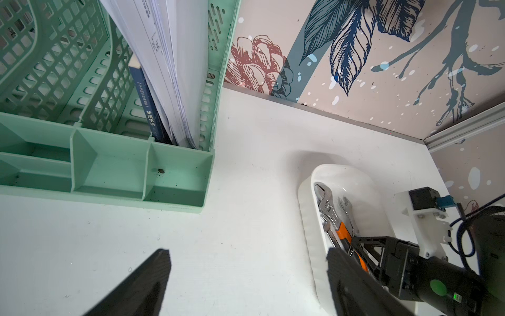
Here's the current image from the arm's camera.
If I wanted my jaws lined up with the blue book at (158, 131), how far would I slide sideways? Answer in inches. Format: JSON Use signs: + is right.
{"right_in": -5}
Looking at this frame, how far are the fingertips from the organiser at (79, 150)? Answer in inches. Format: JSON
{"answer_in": 10}
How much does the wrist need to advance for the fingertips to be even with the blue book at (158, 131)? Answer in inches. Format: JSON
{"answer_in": 6}
